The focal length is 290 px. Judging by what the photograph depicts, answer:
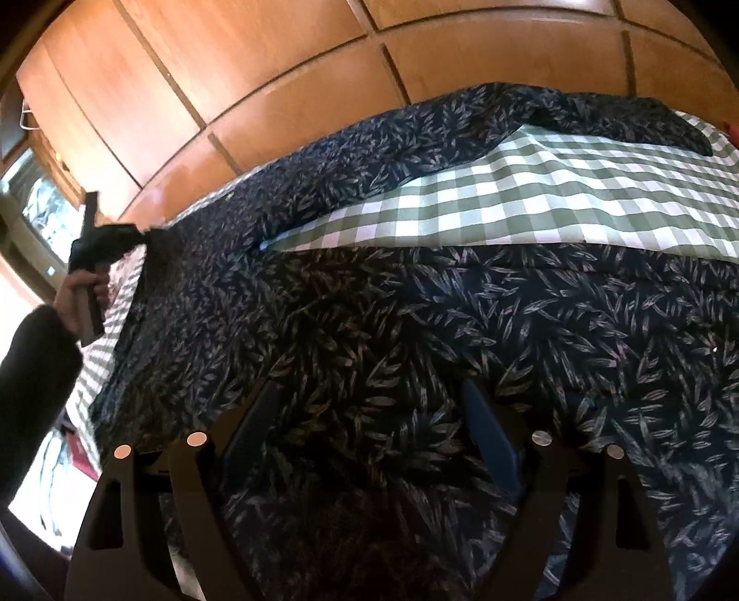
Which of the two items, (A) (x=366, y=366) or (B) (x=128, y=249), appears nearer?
(A) (x=366, y=366)

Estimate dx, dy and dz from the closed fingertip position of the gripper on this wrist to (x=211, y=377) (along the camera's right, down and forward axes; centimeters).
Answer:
(-9.5, 0.4, 1.9)

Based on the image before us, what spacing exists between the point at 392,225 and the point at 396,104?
0.350 metres

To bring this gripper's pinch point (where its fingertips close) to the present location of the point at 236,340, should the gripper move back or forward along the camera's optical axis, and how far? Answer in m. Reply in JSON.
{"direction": "forward", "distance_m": 0.028}

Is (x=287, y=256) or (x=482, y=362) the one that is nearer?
(x=482, y=362)

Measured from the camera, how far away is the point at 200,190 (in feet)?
1.933

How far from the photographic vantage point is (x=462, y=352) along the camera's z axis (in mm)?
109

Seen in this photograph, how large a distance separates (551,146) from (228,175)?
0.625m

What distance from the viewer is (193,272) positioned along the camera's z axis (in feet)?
0.797

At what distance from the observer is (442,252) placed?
0.436 ft

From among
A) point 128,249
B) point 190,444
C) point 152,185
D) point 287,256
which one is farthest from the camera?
point 152,185

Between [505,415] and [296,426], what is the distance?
0.270ft

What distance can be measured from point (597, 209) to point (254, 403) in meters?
0.192

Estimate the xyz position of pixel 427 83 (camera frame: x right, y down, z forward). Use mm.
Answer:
(89, -351, 334)

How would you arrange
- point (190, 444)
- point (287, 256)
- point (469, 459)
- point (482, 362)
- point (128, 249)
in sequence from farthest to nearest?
point (128, 249), point (287, 256), point (482, 362), point (469, 459), point (190, 444)

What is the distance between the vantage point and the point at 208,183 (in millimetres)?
567

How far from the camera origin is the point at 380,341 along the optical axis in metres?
0.121

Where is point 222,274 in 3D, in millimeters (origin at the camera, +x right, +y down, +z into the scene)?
(-120, -29, 211)

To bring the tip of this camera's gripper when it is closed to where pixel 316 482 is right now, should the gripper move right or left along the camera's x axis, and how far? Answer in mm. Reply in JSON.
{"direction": "left", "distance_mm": 22}

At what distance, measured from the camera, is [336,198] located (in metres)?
0.207

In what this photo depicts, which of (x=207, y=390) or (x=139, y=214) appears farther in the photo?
(x=139, y=214)

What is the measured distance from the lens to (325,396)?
0.380 feet

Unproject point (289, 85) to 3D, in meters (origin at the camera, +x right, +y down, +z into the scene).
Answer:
(-0.136, -0.383, 0.362)

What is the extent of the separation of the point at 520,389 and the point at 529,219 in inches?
3.70

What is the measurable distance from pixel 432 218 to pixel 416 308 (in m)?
0.071

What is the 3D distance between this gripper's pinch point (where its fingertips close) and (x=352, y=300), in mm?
44

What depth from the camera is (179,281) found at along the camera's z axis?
253 mm
